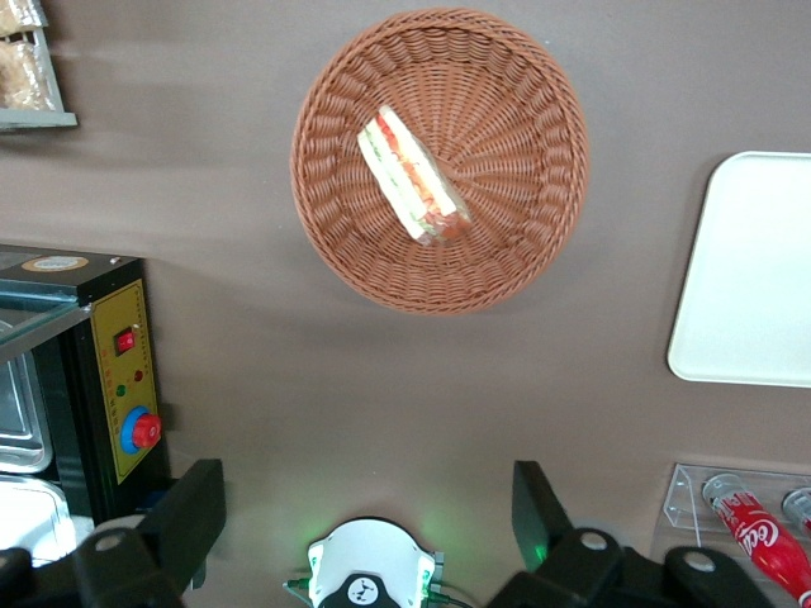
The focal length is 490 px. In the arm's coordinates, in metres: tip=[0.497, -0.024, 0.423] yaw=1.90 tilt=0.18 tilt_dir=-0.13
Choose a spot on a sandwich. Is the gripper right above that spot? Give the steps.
Sandwich: at (413, 190)
Where the gripper would land: (425, 237)
Gap right in the picture ≈ -0.005 m
Gap up in the picture ≈ 0.062 m
Picture right, in the arm's axes = (cos(yaw), sin(yaw)) = (cos(1.90), sin(1.90)) = (-0.323, 0.946)
Picture up, in the arm's axes = (-sin(yaw), cos(yaw)) = (-0.946, -0.323)
Move = gap right × picture right + gap up × picture up = -0.005 × (-0.323, 0.946) + 0.062 × (-0.946, -0.323) = (-0.057, -0.025) m
Goal = tip + move = (0.497, -0.024) + (-0.057, -0.025) = (0.440, -0.049) m
Length of the move = √((-0.057)² + (-0.025)²) = 0.062 m
Lined up (within 0.02 m)? 0.062 ≥ 0.02, so no
